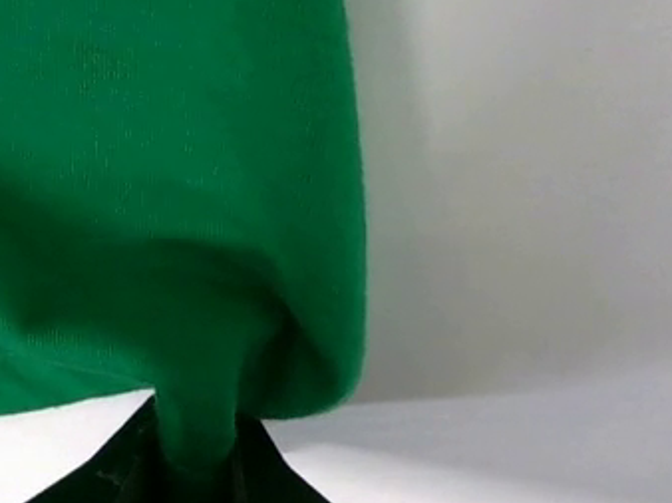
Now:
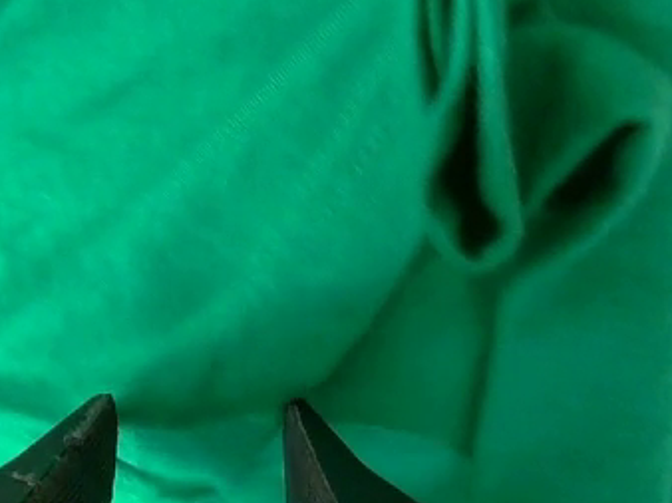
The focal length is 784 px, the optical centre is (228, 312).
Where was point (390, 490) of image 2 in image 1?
on the gripper
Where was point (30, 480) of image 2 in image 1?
on the gripper
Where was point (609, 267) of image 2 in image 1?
out of view
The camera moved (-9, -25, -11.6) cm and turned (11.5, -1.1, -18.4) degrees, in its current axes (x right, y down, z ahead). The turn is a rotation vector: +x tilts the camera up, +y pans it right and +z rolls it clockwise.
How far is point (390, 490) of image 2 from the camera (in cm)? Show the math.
In image 1: it moves with the camera, so can't triangulate
Depth ~ 9.8 cm
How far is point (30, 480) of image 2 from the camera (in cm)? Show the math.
In image 1: it moves with the camera, so can't triangulate
Depth ~ 10.0 cm
